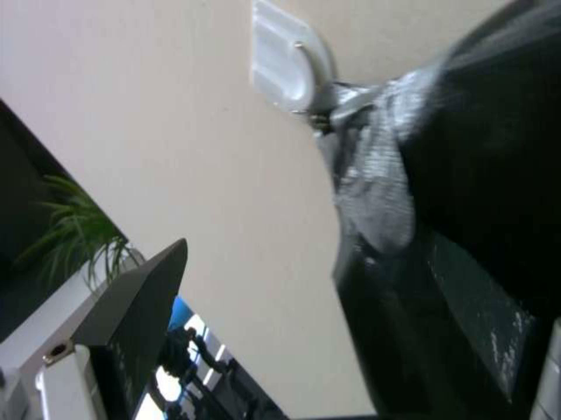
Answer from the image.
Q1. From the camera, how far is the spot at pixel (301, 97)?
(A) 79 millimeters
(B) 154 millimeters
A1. B

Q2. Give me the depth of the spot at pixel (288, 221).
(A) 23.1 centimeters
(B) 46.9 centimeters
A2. A

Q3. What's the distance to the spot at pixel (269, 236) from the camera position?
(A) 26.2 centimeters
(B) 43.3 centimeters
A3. A

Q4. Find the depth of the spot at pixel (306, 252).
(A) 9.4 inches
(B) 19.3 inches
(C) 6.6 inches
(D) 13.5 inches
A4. A

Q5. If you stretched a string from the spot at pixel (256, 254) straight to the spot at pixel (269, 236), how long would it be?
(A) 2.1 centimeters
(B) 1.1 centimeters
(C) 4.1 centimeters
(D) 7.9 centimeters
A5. C

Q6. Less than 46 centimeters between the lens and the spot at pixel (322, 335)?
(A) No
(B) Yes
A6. B

